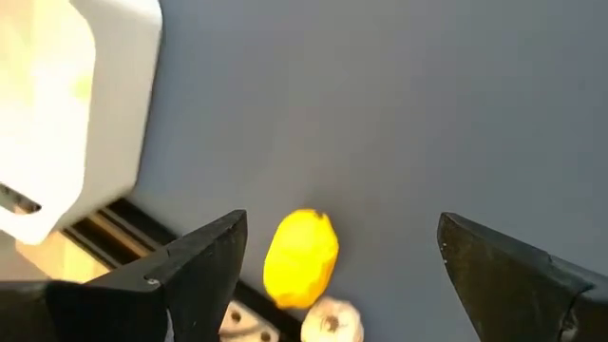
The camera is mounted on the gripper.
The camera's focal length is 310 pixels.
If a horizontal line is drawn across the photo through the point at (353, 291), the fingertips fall above it.
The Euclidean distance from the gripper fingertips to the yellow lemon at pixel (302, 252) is 9.4 cm.
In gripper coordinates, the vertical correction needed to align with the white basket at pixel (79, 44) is 7.1 cm up.
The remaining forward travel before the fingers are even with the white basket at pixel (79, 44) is 18.0 cm.
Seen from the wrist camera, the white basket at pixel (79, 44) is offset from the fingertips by 20.2 cm to the left.
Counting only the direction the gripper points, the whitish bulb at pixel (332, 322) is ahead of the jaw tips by 6.6 cm.
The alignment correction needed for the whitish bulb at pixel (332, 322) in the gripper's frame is 0.8 cm to the right and 11.1 cm down.
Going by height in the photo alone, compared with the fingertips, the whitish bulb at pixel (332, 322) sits lower.
